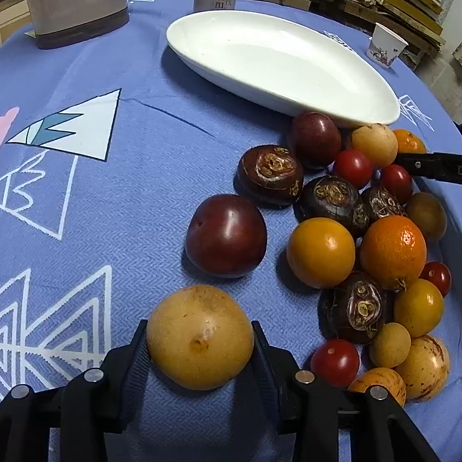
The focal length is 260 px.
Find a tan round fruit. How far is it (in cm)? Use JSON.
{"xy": [198, 333], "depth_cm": 9.1}
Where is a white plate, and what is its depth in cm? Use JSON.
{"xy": [274, 63], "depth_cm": 21.2}
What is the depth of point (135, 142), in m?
0.16
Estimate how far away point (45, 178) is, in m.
0.15
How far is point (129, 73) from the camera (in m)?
0.20
